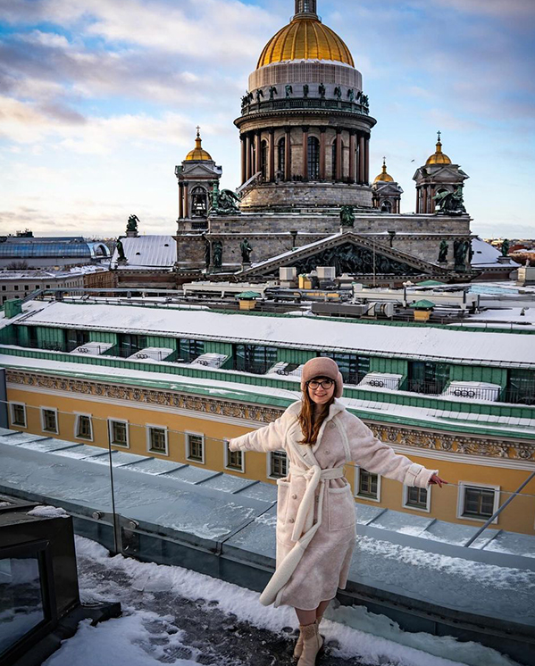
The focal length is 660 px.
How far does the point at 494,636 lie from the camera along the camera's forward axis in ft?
14.2

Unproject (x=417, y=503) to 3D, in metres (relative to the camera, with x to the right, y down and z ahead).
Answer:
(3.61, 4.11, 15.92)

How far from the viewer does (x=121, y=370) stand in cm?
2176

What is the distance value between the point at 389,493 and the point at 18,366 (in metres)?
14.0

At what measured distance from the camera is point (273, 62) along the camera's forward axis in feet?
183

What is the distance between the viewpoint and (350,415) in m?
4.45

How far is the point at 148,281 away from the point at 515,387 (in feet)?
150

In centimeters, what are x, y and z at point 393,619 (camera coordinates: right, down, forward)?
(87, 197, 460)

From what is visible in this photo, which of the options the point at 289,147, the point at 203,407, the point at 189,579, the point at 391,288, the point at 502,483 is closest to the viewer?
the point at 189,579

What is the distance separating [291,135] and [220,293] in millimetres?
29379

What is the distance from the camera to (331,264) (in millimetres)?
43500

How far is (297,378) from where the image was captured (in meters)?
18.7

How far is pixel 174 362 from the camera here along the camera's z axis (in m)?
21.7

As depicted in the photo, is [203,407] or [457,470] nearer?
[457,470]

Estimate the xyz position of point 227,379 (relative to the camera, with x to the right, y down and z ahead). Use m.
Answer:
(-1.20, 1.40, 19.95)

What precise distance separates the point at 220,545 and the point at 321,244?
38.6m

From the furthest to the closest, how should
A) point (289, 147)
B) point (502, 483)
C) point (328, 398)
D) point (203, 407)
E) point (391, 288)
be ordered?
point (289, 147) → point (391, 288) → point (203, 407) → point (502, 483) → point (328, 398)

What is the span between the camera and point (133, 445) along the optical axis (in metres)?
10.6

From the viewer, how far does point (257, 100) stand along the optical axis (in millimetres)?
57121

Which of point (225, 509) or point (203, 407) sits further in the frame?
point (203, 407)

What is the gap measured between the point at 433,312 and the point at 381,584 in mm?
19297

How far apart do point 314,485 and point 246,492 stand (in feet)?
7.12

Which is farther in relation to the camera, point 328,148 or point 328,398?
point 328,148
